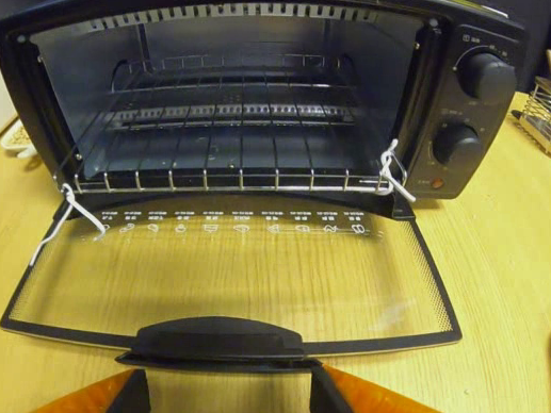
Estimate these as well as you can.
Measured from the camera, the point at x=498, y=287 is 9.2in away.
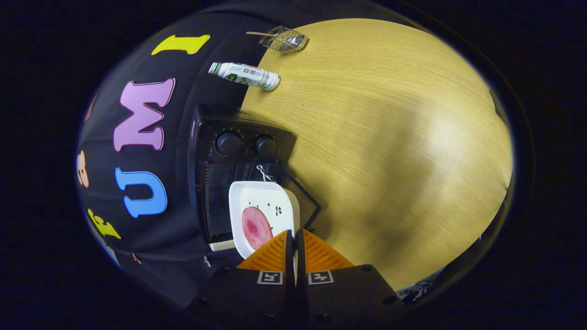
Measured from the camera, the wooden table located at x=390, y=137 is 7.2in away.
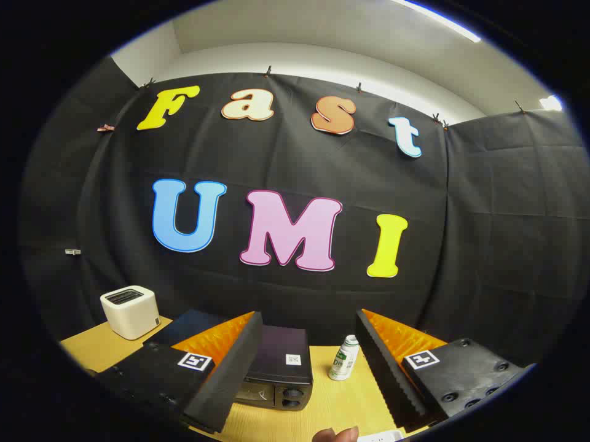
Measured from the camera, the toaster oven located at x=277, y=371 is 10.5in away.
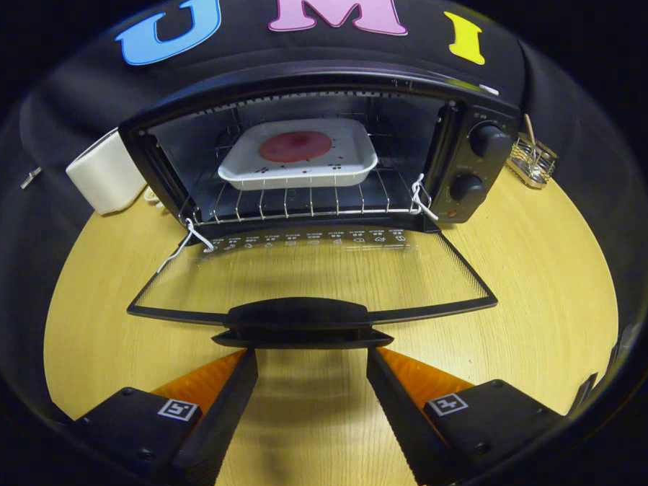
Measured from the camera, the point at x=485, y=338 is 6.8in away.
